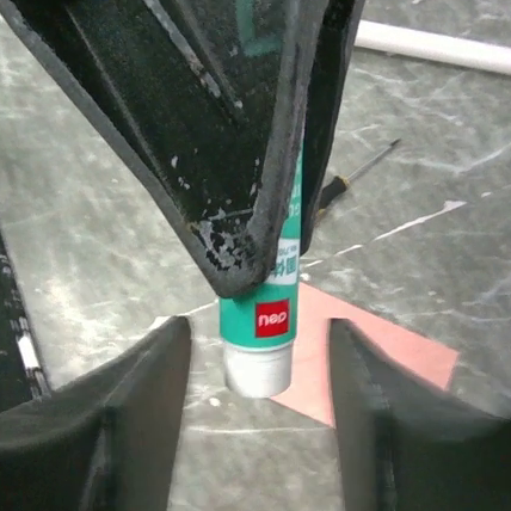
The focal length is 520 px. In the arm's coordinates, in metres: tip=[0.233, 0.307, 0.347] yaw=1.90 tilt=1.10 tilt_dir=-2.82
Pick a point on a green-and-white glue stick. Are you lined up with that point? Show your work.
Green-and-white glue stick: at (260, 326)
Where the gripper would land if lowered straight down: (260, 328)
Offset right in the image ≈ 0.001 m
Offset up in the image ≈ -0.003 m
Image right, in the arm's axes = (cos(yaw), sin(yaw)) = (cos(1.90), sin(1.90)) = (-0.323, 0.946)
Image up, in the arm's axes = (-sin(yaw), cos(yaw)) = (-0.946, -0.323)
Move = offset right × image right + offset up × image up = 0.001 × (-0.323, 0.946) + (-0.003) × (-0.946, -0.323) = (0.003, 0.002) m
Target = tip + move = (0.233, 0.307) + (0.003, 0.002) = (0.236, 0.309) m
Distance to move = √(0.003² + 0.002²) = 0.004 m
Lined up (within 0.02 m)? 0.004 < 0.02, so yes
